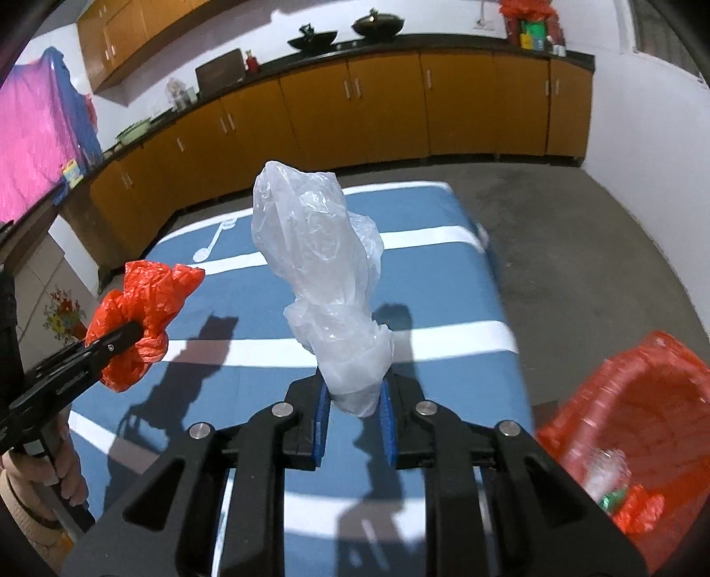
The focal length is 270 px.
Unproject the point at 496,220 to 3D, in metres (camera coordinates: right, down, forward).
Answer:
(0.618, -0.300, 1.065)

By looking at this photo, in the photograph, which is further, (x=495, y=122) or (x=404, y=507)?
(x=495, y=122)

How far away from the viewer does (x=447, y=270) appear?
0.845ft

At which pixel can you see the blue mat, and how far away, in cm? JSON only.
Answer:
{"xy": [443, 320], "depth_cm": 22.0}

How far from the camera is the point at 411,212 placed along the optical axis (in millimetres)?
333

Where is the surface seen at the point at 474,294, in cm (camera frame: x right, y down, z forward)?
(10.7, 0.6, 23.2)

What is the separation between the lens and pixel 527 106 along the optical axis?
42.80 inches

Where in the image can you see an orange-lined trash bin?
(634, 426)

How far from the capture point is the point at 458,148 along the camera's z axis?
138.1 cm

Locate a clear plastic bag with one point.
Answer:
[323, 275]

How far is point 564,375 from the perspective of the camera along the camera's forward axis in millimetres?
582

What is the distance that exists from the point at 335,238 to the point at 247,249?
0.941 ft

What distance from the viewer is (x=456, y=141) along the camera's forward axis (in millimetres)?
1350

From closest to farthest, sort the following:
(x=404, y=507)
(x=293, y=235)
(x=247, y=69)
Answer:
(x=293, y=235)
(x=404, y=507)
(x=247, y=69)

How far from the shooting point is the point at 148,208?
145.5 centimetres

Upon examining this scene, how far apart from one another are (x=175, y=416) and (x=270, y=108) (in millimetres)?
1565

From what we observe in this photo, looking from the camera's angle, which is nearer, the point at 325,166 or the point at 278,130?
the point at 278,130

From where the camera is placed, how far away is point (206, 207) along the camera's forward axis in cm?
175.0

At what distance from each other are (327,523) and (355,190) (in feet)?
1.336

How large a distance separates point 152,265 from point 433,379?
0.811 ft
